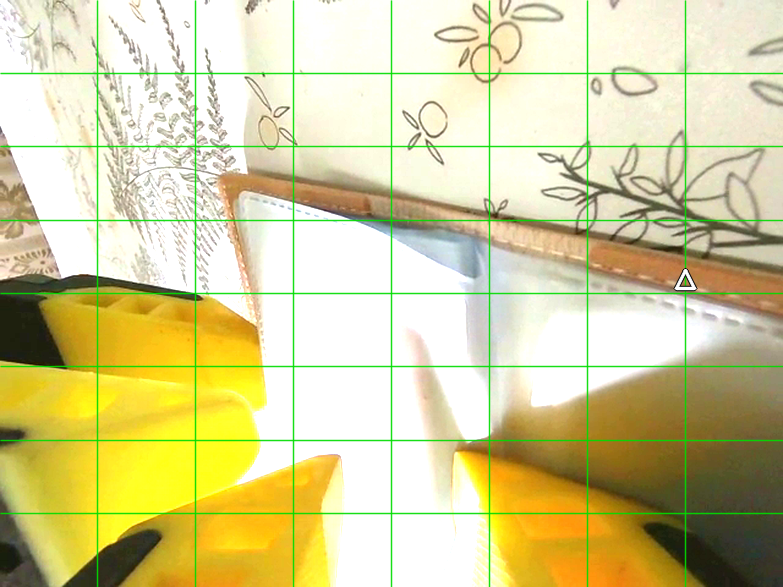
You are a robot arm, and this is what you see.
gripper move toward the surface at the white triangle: right: 0.033 meters, up: 0.049 meters, back: 0.018 meters
